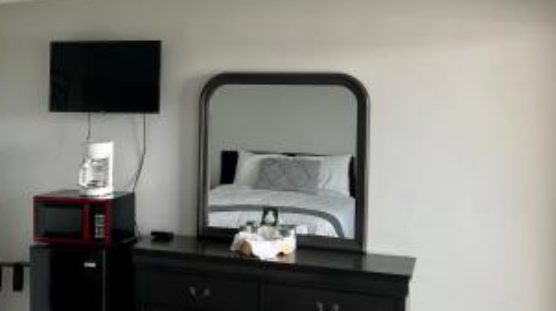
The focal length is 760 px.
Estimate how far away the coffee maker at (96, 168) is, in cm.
423.4
